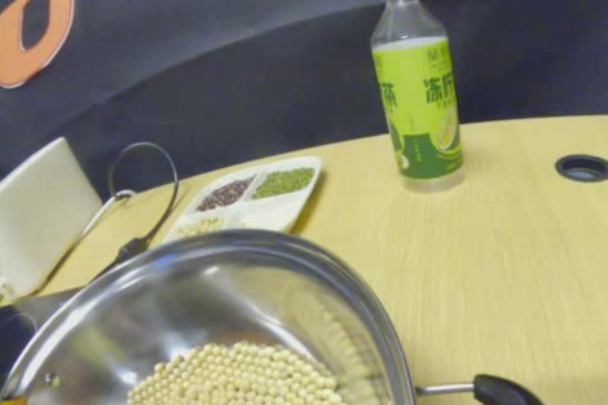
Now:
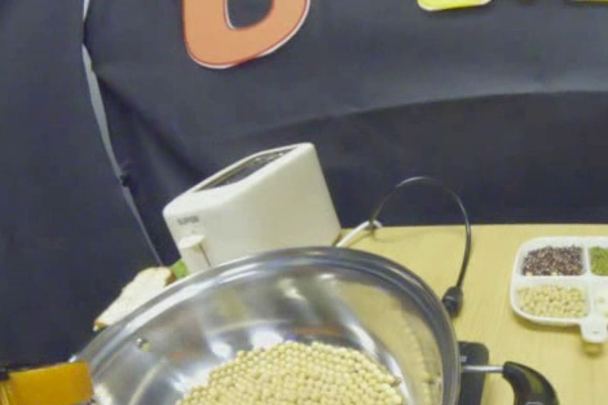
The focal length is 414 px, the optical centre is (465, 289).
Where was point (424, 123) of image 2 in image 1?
[162, 91]
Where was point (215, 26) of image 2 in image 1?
[13, 53]
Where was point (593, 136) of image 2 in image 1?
[307, 65]
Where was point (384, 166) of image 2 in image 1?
[140, 138]
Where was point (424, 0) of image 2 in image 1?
out of view
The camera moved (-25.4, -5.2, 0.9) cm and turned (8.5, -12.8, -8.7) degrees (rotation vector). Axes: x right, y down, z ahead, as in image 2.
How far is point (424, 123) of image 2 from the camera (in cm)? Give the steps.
In image 1: (162, 91)
Lens distortion: too large to triangulate
Estimated depth: about 60.1 cm
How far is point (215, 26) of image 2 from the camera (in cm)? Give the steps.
In image 1: (13, 53)
Lens distortion: too large to triangulate
Estimated depth: about 48.6 cm
